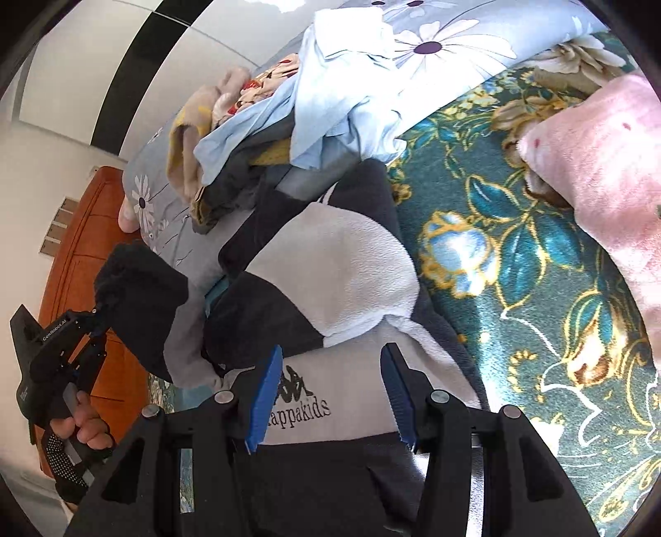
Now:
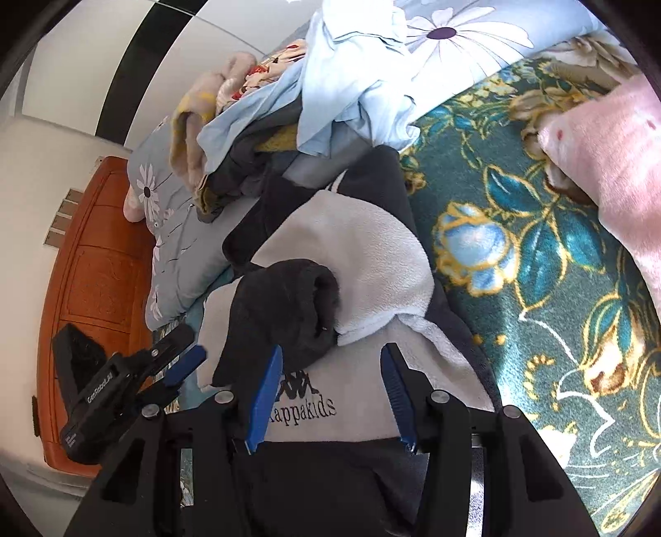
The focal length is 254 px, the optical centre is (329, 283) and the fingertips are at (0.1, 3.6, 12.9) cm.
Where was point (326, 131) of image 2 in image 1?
[318, 146]
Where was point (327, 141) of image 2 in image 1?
[318, 155]
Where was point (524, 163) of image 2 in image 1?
[505, 172]
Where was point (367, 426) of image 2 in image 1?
[361, 425]
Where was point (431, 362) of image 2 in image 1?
[418, 360]
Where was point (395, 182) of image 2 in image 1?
[382, 193]
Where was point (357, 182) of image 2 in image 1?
[347, 194]
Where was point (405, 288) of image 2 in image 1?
[392, 291]
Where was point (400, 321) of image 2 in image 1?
[387, 322]
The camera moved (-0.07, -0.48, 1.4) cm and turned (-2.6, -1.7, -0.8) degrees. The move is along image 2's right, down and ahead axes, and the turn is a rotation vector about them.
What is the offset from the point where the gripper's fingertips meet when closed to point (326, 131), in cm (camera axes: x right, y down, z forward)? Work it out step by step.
In image 1: (318, 146)
Lens distortion: too large to triangulate
Depth by eye ≈ 25.6 cm
Right of the camera ≈ -0.3 cm
Down from the camera ≈ -17.5 cm
From the fingertips = (right, down, depth) - fingertips = (-0.3, -17.5, 25.6) - (0.1, 3.6, 12.9) = (-0.4, -21.1, 12.7) cm
Between the fingers? no
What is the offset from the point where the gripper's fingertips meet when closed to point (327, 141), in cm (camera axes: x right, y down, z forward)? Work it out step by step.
In image 1: (318, 155)
Lens distortion: too large to triangulate
Depth by eye ≈ 26.4 cm
Right of the camera ≈ -0.3 cm
Down from the camera ≈ -16.7 cm
From the fingertips = (right, down, depth) - fingertips = (-0.3, -16.7, 26.4) - (0.1, 3.6, 12.9) = (-0.4, -20.3, 13.5) cm
Between the fingers? no
